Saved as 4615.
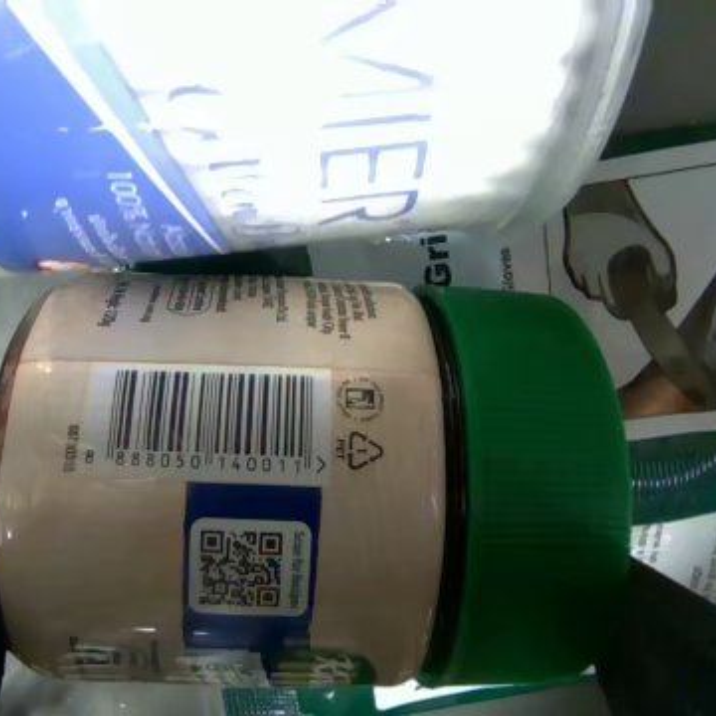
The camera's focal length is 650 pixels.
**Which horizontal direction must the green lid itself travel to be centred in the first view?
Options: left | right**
left

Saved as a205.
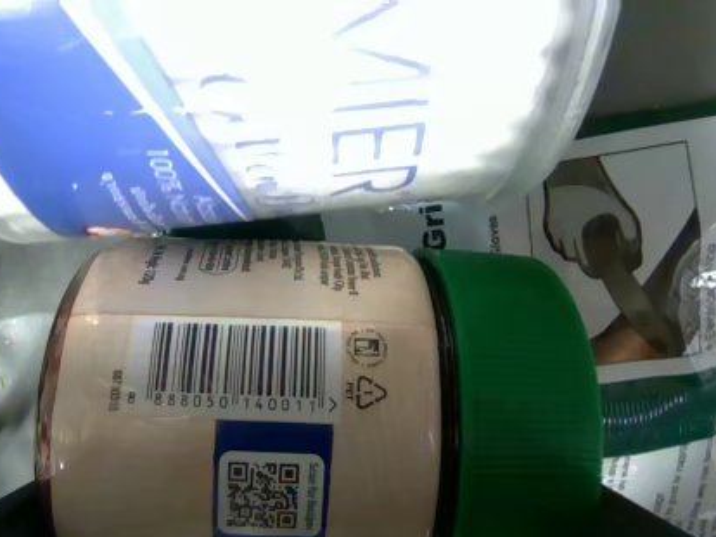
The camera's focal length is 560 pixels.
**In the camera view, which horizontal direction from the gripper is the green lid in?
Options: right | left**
right

